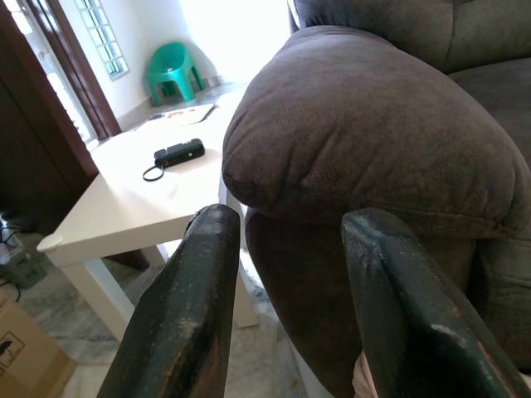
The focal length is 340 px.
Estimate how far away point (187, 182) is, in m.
0.716
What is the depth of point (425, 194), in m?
0.247
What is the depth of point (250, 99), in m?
0.320
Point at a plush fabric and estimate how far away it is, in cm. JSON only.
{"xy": [347, 124], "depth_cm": 24.9}
